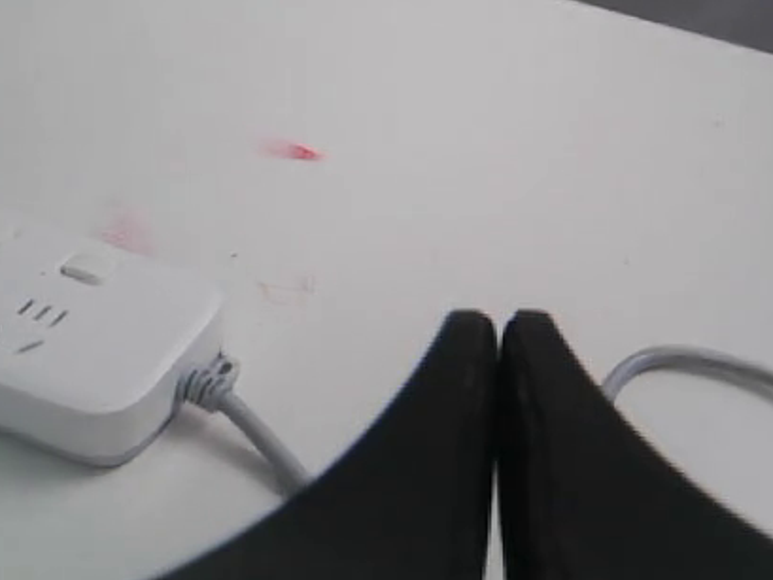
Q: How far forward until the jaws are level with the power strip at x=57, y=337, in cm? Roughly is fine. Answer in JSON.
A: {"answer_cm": 17}
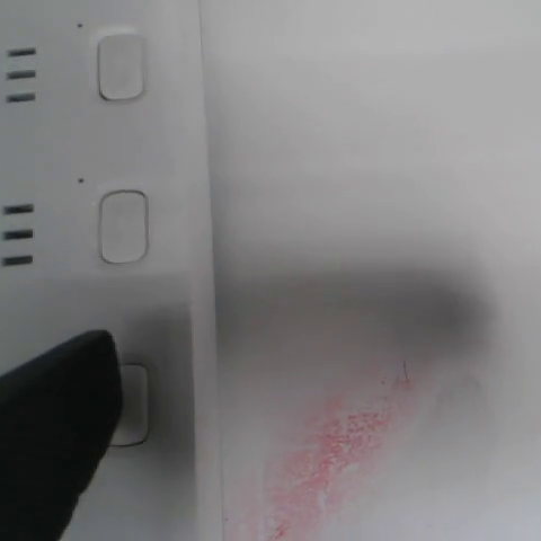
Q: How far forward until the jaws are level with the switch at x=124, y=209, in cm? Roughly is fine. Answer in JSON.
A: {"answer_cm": 3}
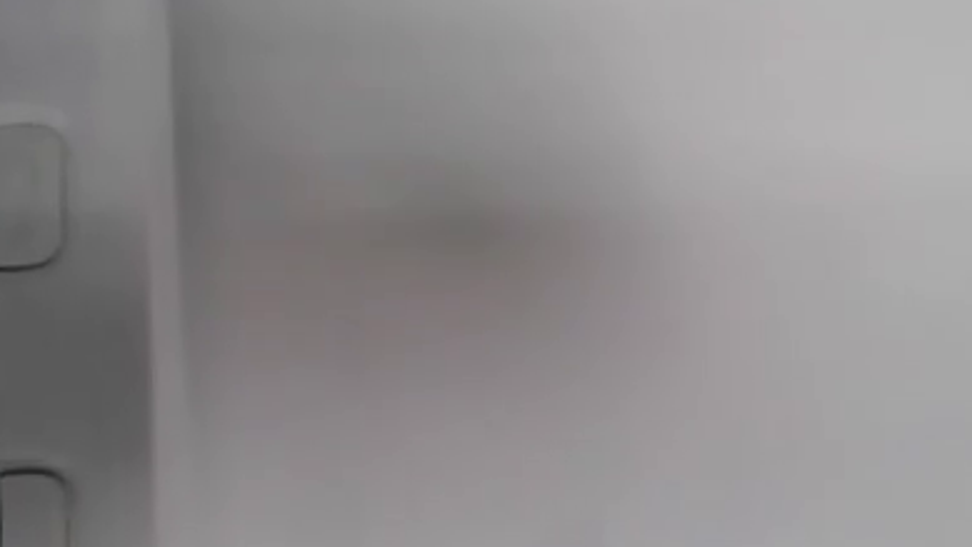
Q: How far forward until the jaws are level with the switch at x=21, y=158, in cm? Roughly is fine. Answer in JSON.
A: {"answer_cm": 5}
